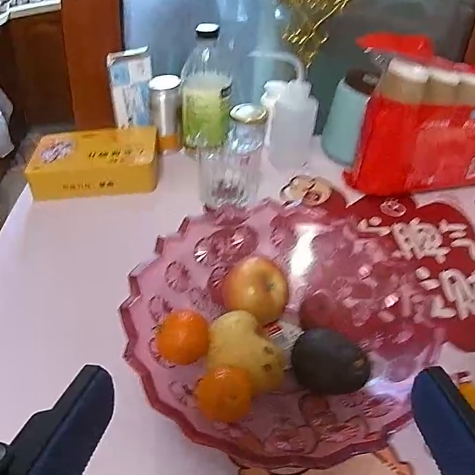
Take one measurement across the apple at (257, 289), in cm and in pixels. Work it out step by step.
Real size: about 6.1 cm
Endpoints: (226, 274), (287, 303)
Size in the image = sqrt((287 - 226)^2 + (303 - 274)^2) = 68 px
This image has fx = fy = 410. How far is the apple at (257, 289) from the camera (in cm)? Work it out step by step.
Distance from the camera = focal length * real size / size in the image = 410 * 6.1 / 68 = 36.8 cm
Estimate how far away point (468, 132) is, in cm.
52.7
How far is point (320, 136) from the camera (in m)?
0.67
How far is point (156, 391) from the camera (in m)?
0.27
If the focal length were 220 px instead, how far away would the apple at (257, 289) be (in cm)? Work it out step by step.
Distance from the camera = focal length * real size / size in the image = 220 * 6.1 / 68 = 19.7 cm
